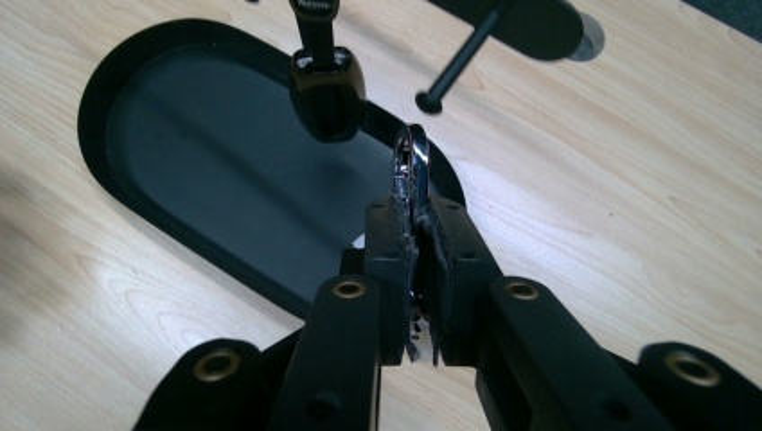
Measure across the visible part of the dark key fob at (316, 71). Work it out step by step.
True size ≈ 3.8 cm
Edges: (290, 71), (362, 71)
Size in the image = 362 - 290 = 72 px
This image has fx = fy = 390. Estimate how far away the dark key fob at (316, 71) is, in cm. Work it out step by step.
Distance from the camera = focal length * true size / size in the image = 390 * 3.8 / 72 = 20.6 cm
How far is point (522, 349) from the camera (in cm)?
5.9
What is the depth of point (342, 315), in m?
0.066
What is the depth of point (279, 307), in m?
0.282
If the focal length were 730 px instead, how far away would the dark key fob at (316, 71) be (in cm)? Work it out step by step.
Distance from the camera = focal length * true size / size in the image = 730 * 3.8 / 72 = 38.5 cm
